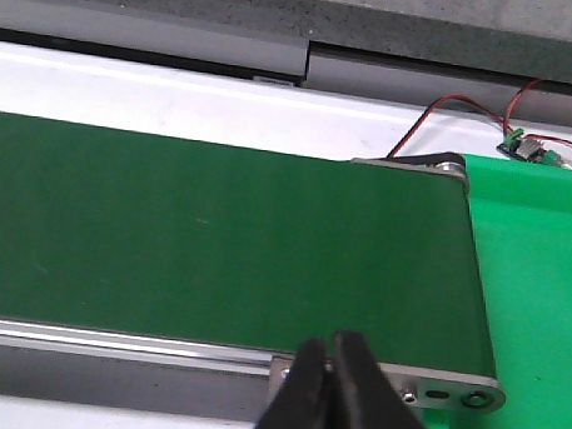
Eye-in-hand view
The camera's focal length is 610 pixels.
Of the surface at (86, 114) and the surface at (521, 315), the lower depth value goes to the surface at (521, 315).
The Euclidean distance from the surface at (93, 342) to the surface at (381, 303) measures 5.6 inches.
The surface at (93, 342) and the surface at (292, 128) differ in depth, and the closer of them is the surface at (93, 342).
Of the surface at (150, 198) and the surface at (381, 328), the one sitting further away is the surface at (150, 198).
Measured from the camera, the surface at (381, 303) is 12.5 inches away.
